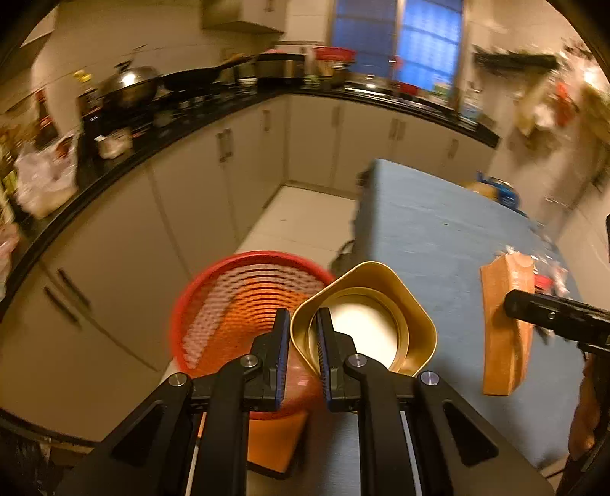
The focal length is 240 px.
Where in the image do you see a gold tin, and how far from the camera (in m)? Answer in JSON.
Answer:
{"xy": [385, 301], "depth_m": 0.132}

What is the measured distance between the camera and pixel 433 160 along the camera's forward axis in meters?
1.293

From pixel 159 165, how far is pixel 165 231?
219 millimetres

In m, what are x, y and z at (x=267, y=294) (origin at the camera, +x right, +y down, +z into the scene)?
(-0.050, 0.057, 0.326)

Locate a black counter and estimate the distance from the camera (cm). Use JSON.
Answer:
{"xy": [126, 160], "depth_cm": 41.9}

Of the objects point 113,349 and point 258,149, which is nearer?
point 113,349

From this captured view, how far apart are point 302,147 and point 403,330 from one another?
5.312 feet

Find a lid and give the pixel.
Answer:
[141,75]

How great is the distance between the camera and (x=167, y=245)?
691 mm

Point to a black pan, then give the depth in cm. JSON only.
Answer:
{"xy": [198, 76], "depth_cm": 71.8}

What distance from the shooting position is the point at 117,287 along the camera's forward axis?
49.2 centimetres

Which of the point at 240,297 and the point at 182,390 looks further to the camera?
the point at 240,297

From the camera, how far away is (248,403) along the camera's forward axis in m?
0.064

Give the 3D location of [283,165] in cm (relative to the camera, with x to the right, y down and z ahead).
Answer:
(-14.2, -64.7, 161.3)

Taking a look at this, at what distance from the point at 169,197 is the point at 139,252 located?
19.7 cm

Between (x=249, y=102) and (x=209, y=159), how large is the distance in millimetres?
369

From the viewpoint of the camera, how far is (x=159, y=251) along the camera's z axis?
656mm

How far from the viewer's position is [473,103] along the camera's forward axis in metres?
1.155

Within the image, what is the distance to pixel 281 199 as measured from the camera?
1.673m

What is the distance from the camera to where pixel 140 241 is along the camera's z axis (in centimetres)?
55.8

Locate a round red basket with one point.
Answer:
[244,305]

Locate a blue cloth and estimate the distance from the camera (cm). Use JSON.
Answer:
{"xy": [439, 229], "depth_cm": 39.5}

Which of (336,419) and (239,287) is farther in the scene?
(239,287)
